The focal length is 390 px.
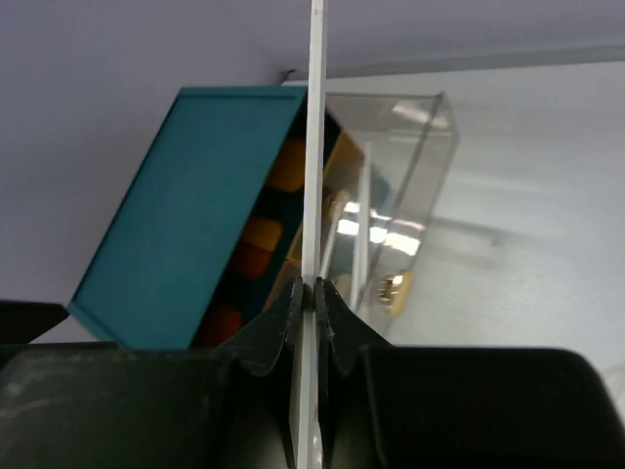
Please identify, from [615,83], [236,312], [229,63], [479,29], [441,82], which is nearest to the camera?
[236,312]

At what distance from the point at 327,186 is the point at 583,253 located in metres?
0.285

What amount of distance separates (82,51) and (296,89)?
0.348 meters

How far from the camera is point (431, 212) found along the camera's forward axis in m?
0.516

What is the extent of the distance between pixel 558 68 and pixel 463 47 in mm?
138

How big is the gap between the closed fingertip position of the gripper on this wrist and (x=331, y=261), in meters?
0.331

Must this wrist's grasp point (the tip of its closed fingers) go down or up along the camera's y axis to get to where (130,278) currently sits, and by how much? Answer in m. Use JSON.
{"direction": "down", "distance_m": 0.031}

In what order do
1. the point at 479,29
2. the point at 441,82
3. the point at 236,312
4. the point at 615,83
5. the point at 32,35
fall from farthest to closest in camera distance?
the point at 441,82, the point at 479,29, the point at 32,35, the point at 615,83, the point at 236,312

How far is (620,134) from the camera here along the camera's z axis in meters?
0.429

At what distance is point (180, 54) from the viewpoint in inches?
25.18

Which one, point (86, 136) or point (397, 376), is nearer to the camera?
point (397, 376)

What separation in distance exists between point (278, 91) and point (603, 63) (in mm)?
402

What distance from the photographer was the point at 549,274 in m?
0.417

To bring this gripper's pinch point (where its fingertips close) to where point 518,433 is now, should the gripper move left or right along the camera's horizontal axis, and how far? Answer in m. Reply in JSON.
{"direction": "right", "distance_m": 0.016}

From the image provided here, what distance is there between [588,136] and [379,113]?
0.287 metres

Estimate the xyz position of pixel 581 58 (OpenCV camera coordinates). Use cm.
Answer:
(34.9, -22.4, 48.7)

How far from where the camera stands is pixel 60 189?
0.539m

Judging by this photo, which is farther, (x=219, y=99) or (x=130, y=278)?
(x=219, y=99)

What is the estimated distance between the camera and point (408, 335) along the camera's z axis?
474mm

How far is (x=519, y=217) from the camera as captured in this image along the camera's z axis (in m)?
0.454

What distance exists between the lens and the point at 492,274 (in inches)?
17.62

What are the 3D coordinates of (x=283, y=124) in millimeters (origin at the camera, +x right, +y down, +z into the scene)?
(-25, -108, 383)

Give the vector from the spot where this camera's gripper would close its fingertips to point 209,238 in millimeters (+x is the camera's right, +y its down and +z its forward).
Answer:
(-98, -15, 232)

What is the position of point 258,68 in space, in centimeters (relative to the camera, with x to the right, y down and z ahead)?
(-10.2, -33.1, 77.5)

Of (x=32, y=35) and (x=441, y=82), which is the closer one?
(x=32, y=35)

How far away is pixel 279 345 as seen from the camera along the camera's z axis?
82mm

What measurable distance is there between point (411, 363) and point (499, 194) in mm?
500
